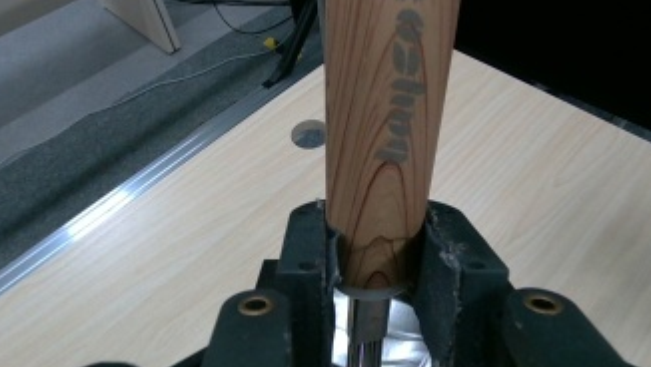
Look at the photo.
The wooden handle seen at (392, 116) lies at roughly 8.3 cm from the camera.
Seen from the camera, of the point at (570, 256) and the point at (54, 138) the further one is the point at (54, 138).
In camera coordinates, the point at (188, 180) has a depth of 51.5 cm.
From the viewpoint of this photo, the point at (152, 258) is 45.5 cm away.
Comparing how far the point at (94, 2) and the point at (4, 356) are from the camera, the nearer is the point at (4, 356).
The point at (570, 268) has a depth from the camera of 41.3 cm.
